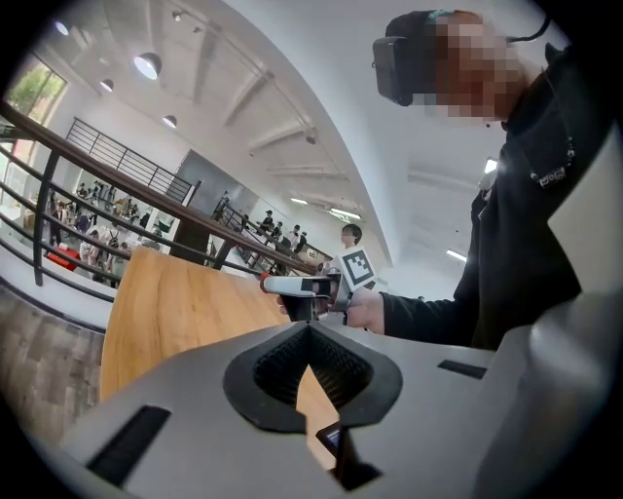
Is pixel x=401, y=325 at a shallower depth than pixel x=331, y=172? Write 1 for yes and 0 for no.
1

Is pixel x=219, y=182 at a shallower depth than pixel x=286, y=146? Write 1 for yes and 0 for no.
0

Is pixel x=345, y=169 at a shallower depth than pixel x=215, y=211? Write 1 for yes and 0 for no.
1

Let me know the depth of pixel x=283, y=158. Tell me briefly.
The camera is separated from pixel x=283, y=158 by 12.7 feet.

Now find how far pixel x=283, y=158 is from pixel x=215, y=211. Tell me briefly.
distance from pixel x=215, y=211 to pixel x=283, y=158 is roughly 9.0 feet

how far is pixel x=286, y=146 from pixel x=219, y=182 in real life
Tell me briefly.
The distance of pixel x=219, y=182 from pixel x=286, y=146 is about 8.0 feet.

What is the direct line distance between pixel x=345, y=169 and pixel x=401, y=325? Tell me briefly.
From pixel x=345, y=169 to pixel x=401, y=325 it is 5.0 feet.

